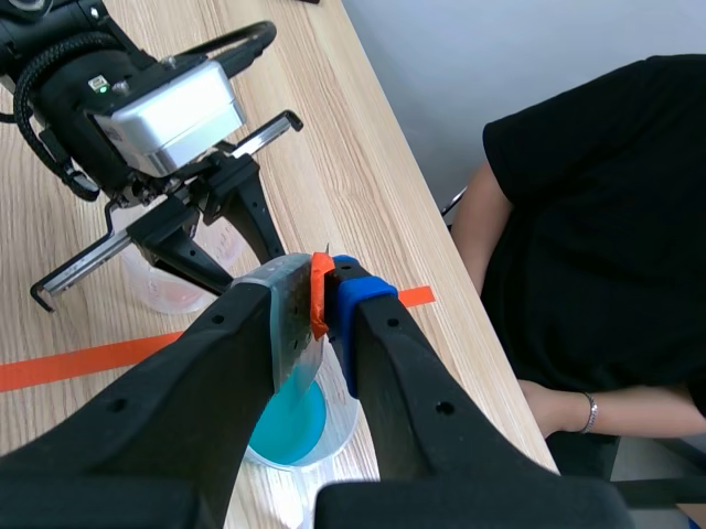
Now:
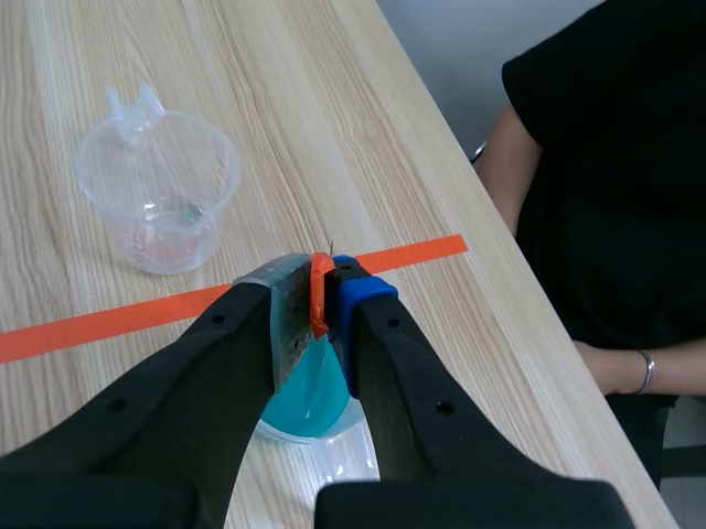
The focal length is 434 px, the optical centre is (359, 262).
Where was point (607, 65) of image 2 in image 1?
[567, 143]
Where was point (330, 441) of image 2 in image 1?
[305, 469]
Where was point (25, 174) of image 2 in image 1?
[55, 217]
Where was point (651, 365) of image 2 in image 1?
[594, 408]
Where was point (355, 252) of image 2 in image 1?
hidden
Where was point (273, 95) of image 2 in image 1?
[273, 151]
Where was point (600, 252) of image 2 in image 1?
[554, 305]
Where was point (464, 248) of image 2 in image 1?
[432, 299]
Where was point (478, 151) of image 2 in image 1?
[451, 203]
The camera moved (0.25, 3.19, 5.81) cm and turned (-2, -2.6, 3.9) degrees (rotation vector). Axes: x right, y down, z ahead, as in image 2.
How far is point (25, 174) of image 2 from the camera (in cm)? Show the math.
In image 1: (55, 217)
Lens distortion: small
With the camera's turn undone = (55, 217) rotated by (2, 2.6, -3.9) degrees = (80, 223)
Disparity in x = 80 − 25 = 55 px
Pixels from centre = 80 − 359 = -279 px
Depth = (focal length × move right − pixels from centre × move ahead) / disparity = (434 × 0.25 − (-279) × 5.81) / 55 = (108.5 − (-1620.99)) / 55 = 1729.49 / 55 = 31.4 cm
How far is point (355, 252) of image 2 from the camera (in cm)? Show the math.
In image 1: hidden, so can't triangulate
Depth ≈ 38.6 cm
